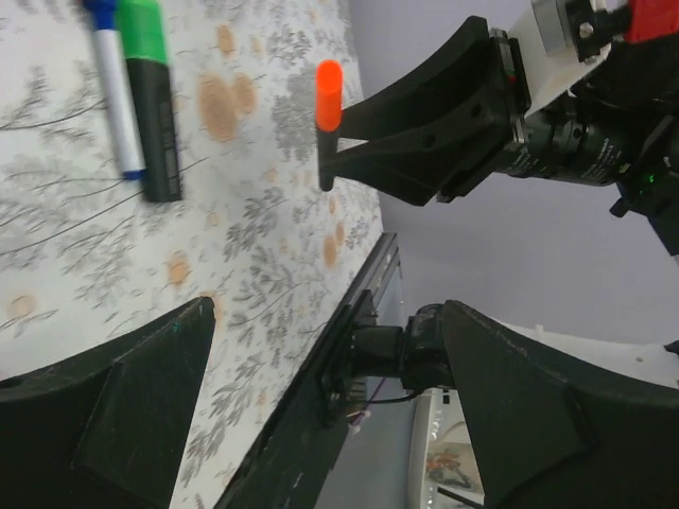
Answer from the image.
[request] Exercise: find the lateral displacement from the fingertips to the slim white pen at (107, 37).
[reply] Roughly 10.7 cm to the left for the slim white pen at (107, 37).
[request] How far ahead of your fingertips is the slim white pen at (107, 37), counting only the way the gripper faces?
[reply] 12.5 cm more.
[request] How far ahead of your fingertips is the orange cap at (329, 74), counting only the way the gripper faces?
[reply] Around 15.9 cm forward.
